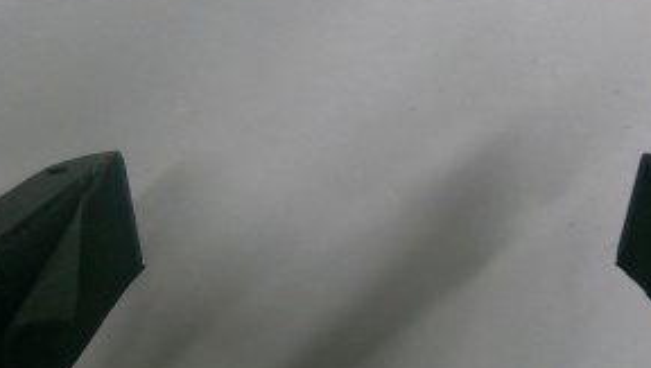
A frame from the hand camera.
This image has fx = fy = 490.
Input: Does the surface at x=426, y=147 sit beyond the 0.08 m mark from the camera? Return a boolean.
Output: True
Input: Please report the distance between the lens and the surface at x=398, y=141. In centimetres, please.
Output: Somewhere near 11.2 cm.
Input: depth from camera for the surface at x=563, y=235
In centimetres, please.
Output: About 12.0 cm from the camera.
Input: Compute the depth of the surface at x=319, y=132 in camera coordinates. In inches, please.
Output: It's about 4.3 in away.
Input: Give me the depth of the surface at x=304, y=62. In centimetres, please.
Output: Roughly 10.7 cm from the viewpoint.
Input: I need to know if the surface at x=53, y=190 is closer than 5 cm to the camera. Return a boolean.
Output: False
